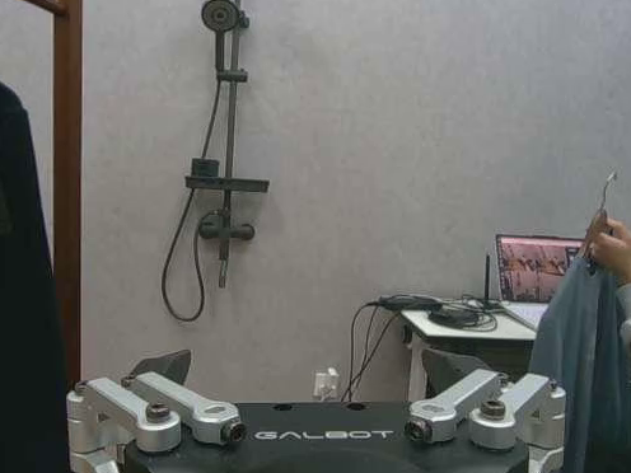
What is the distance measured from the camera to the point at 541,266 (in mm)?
1654

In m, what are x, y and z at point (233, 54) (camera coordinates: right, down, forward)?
(-0.270, -0.599, 1.637)

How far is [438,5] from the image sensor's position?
1741 millimetres

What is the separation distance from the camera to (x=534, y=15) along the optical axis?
5.837ft

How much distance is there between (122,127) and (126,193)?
22.4 cm

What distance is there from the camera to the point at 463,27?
69.15 inches

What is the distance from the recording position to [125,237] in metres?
1.692

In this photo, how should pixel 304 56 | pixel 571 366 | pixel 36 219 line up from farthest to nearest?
pixel 304 56 > pixel 571 366 > pixel 36 219

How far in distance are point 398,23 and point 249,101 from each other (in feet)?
1.874

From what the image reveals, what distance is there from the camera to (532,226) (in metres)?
1.848

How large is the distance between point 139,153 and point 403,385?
4.046 feet

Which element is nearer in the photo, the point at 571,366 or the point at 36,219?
the point at 36,219

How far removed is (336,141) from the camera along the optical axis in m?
1.745

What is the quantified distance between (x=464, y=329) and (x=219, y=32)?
113.1 cm

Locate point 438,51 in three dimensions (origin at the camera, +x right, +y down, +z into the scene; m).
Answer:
(0.419, -0.635, 1.755)

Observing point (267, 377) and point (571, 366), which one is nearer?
point (571, 366)

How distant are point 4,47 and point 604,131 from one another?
6.849 ft

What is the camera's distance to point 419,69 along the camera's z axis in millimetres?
1753

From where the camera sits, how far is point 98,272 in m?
1.692

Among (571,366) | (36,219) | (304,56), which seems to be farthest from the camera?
(304,56)

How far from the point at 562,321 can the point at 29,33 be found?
1.764 metres

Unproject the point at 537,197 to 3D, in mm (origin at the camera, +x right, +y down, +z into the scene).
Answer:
(790, -138, 1840)
